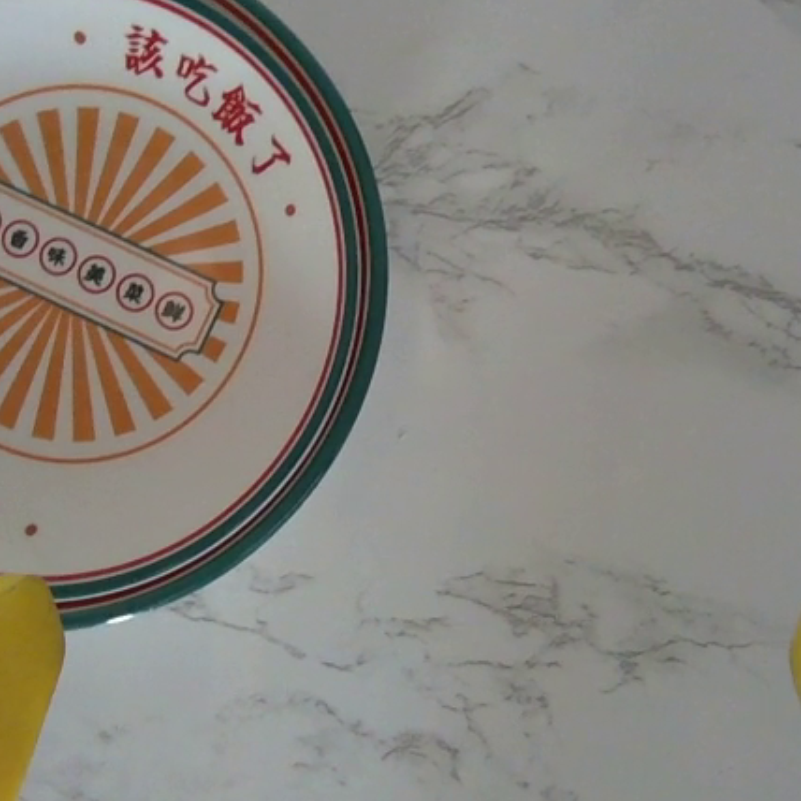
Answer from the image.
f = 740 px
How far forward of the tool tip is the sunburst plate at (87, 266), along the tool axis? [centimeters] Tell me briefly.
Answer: Roughly 13.6 centimetres ahead of the tips.
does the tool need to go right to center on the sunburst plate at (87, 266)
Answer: no
